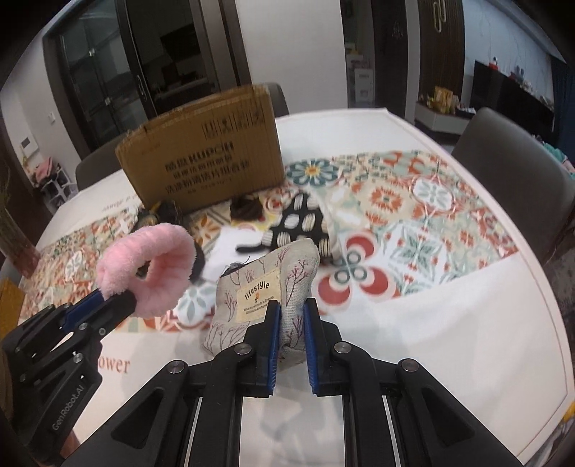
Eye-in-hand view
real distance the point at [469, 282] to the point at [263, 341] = 25 cm.
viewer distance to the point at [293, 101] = 118 cm.
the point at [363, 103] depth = 280 cm.
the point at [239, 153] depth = 28 cm.
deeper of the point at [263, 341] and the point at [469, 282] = The point at [469, 282].
